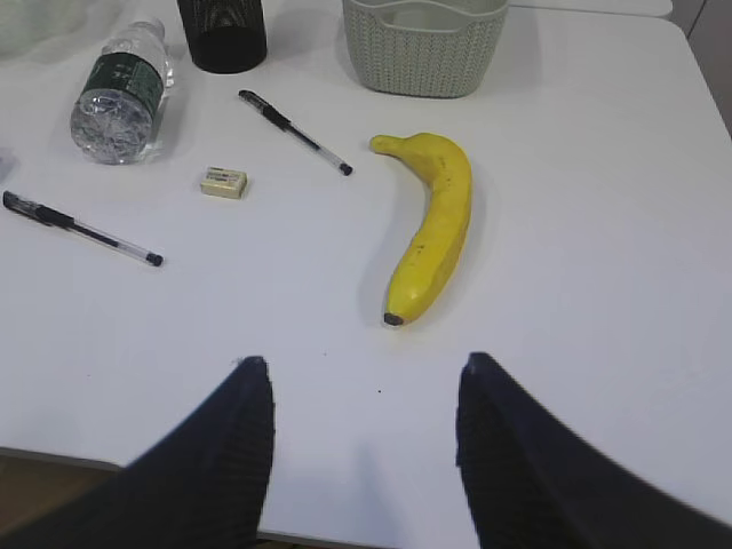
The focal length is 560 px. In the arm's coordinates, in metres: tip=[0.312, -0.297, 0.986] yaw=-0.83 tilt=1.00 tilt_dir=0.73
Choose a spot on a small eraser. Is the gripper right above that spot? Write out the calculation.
Small eraser: at (224, 183)
Where the gripper would land: (350, 521)
Offset right in the image ≈ -0.100 m
Offset up in the image ≈ 0.252 m
Image right, in the arm's axes = (cos(yaw), sin(yaw)) = (cos(-0.83), sin(-0.83)) = (0.675, -0.738)
Image up, in the arm's axes = (-sin(yaw), cos(yaw)) = (0.738, 0.675)
Move = offset right * image right + offset up * image up = -0.100 * (0.675, -0.738) + 0.252 * (0.738, 0.675) = (0.118, 0.244) m
Target = tip + move = (0.312, -0.297) + (0.118, 0.244) = (0.430, -0.053) m
Distance to move = sqrt(0.118^2 + 0.244^2) = 0.271 m
Lined up (within 0.02 m)? 0.271 >= 0.02, so no
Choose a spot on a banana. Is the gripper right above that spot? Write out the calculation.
Banana: at (436, 159)
Where the gripper would land: (350, 521)
Offset right in the image ≈ 0.070 m
Offset up in the image ≈ 0.257 m
Image right, in the arm's axes = (cos(yaw), sin(yaw)) = (cos(-0.83), sin(-0.83)) = (0.675, -0.738)
Image up, in the arm's axes = (-sin(yaw), cos(yaw)) = (0.738, 0.675)
Move = offset right * image right + offset up * image up = 0.070 * (0.675, -0.738) + 0.257 * (0.738, 0.675) = (0.237, 0.122) m
Target = tip + move = (0.312, -0.297) + (0.237, 0.122) = (0.549, -0.175) m
Distance to move = sqrt(0.237^2 + 0.122^2) = 0.267 m
Lined up (within 0.02 m)? 0.267 >= 0.02, so no
